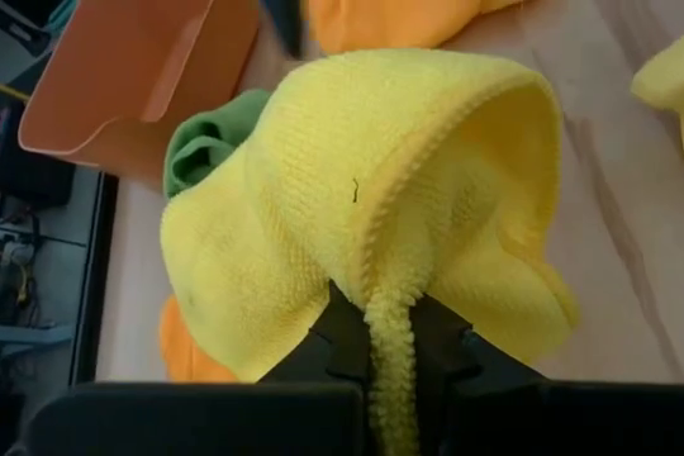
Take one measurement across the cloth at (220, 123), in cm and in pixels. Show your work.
Real size ≈ 11.4 cm
Edges: (164, 180), (254, 90)
Size in the image = √((254 - 164)² + (180 - 90)²) = 127 px
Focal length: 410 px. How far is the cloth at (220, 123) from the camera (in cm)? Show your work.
Depth = focal length · real size / size in the image = 410 · 11.4 / 127 = 36.8 cm
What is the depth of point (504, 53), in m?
0.308
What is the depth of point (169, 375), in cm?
37.2
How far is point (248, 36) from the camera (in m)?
0.461
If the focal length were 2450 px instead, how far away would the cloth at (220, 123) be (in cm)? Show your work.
Depth = focal length · real size / size in the image = 2450 · 11.4 / 127 = 219.9 cm
